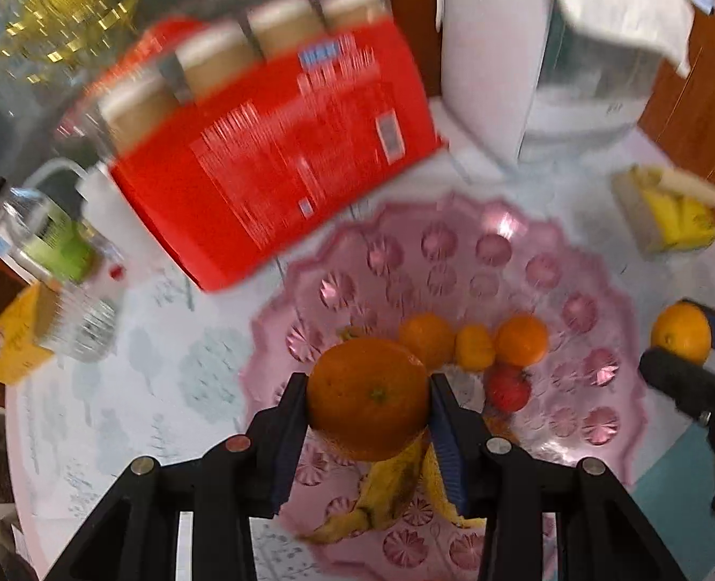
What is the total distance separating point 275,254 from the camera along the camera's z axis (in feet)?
1.004

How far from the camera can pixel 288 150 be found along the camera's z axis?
232mm

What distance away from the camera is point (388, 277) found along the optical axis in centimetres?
24.7

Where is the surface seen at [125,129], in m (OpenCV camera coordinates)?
(-0.164, -0.115, 0.169)

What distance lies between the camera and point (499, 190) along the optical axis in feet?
1.022

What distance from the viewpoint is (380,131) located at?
0.870ft

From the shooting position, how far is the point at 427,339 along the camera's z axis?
0.217 m

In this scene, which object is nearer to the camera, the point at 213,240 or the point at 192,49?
the point at 192,49

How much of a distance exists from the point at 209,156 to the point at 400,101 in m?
0.170

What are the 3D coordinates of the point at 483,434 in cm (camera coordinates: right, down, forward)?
(3.4, 3.9, 7.9)

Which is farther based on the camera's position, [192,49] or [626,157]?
[626,157]

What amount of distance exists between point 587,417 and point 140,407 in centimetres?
38.1

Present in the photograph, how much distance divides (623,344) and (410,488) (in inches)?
6.86

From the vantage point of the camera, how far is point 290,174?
244 mm

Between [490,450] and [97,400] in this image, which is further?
[97,400]

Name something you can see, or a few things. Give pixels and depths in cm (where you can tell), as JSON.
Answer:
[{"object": "pink glass fruit bowl", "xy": [569, 280]}, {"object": "yellow pack", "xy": [676, 215]}, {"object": "red fruit", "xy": [508, 388], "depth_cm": 20.0}, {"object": "yellow box", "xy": [17, 333]}]

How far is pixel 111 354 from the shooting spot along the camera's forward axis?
0.930ft

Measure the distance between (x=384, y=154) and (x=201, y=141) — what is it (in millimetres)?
159
